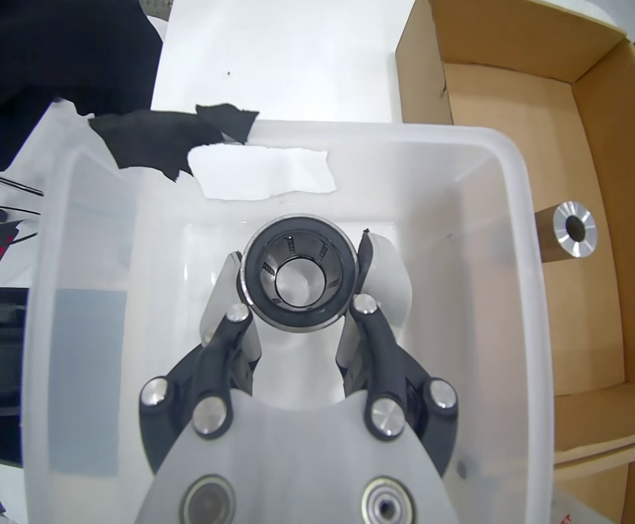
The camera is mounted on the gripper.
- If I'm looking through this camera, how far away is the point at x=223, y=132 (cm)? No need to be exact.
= 9
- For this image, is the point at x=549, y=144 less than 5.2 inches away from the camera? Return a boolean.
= false
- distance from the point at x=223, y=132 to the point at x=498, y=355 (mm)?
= 147
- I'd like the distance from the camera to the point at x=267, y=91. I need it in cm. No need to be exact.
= 21
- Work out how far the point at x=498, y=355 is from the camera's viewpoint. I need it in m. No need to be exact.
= 0.10
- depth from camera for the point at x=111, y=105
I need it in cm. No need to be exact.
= 33
